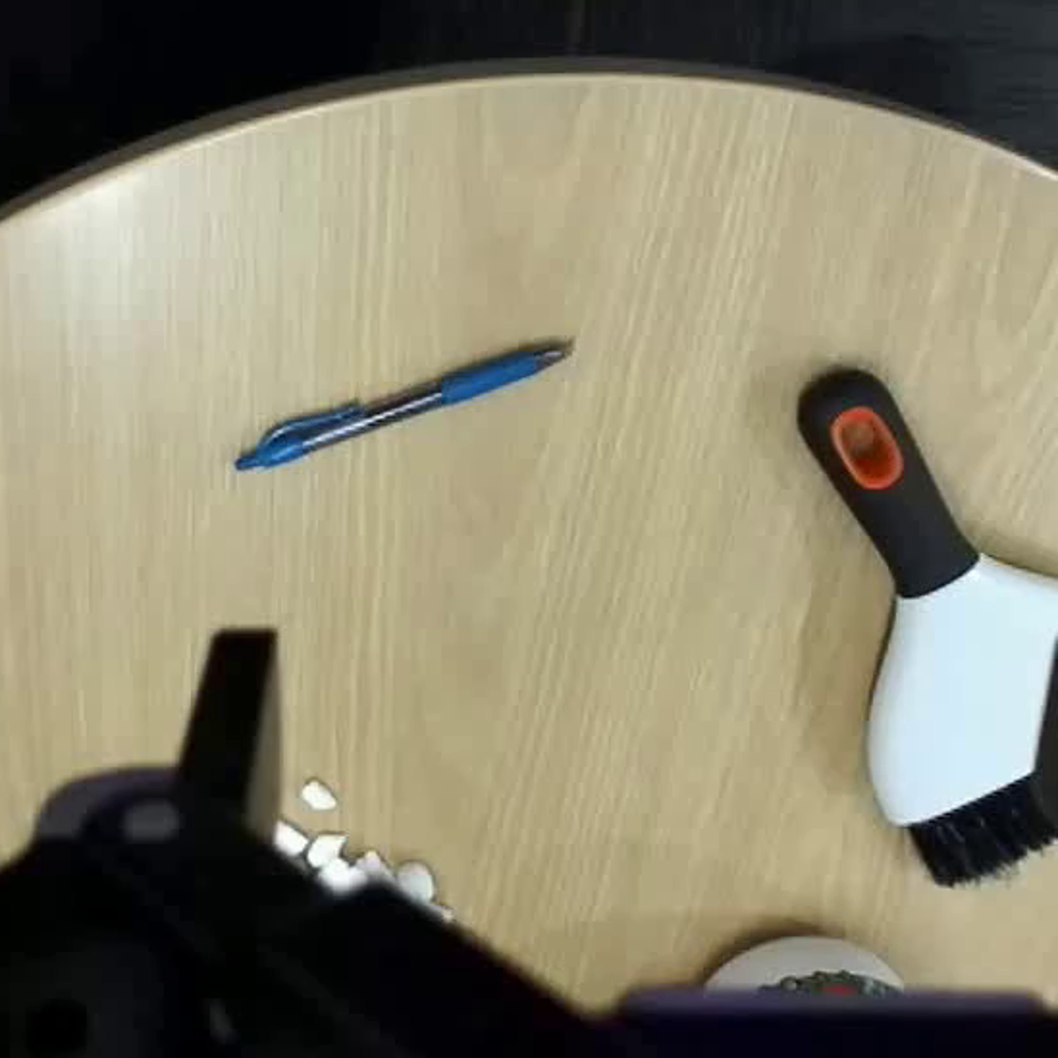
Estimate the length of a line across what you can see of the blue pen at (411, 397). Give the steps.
Real size ≈ 13.8 cm
Endpoints: (237, 458), (569, 343)
Size in pixels = √((569 - 237)² + (458 - 343)²) = 351 px
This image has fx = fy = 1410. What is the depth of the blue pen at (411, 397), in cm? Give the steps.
Depth = focal length · real size / size in pixels = 1410 · 13.8 / 351 = 55.4 cm
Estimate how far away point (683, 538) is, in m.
0.604
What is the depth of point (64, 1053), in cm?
11.5
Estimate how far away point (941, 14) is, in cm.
114.8
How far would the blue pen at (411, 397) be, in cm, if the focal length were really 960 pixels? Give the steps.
Depth = focal length · real size / size in pixels = 960 · 13.8 / 351 = 37.7 cm
